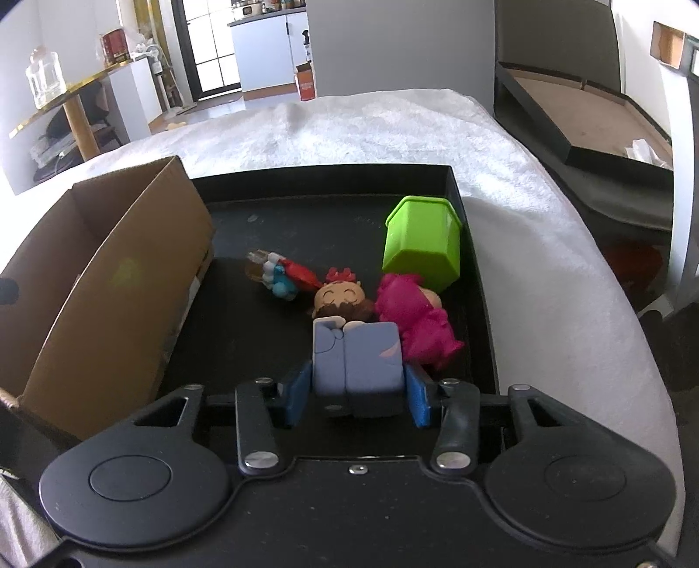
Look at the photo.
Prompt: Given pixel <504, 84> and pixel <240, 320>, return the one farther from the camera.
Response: pixel <504, 84>

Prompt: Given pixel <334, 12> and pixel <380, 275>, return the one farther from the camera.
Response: pixel <334, 12>

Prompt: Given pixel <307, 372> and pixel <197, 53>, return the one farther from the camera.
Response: pixel <197, 53>

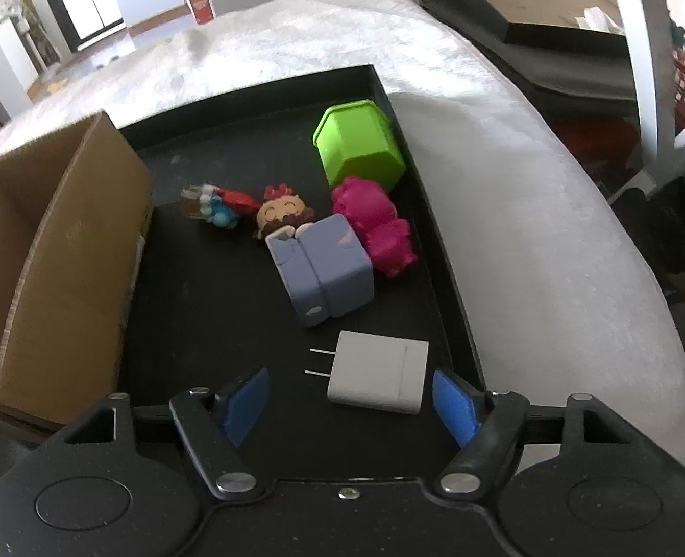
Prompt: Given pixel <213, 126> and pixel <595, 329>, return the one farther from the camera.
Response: pixel <213, 126>

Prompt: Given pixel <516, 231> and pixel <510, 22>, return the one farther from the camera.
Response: pixel <510, 22>

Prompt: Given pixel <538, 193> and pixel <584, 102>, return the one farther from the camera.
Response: pixel <584, 102>

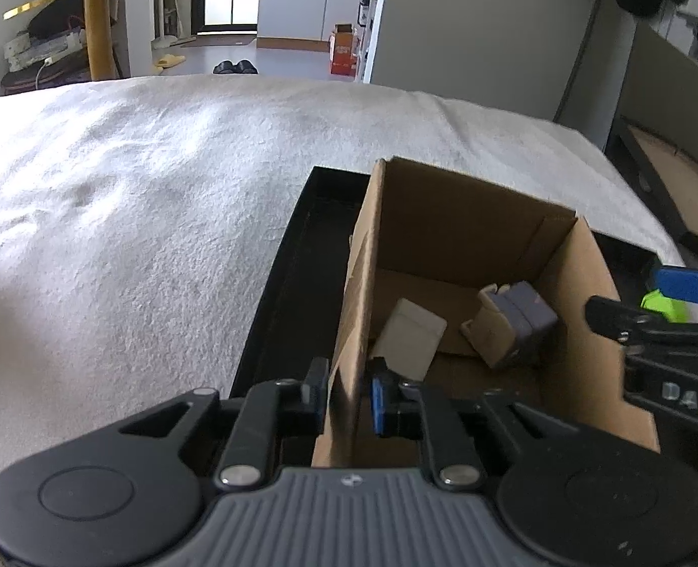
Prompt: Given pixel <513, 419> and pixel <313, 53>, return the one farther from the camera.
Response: pixel <313, 53>

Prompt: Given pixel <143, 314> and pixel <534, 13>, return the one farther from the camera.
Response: pixel <534, 13>

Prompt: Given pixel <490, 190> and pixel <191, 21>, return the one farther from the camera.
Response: pixel <191, 21>

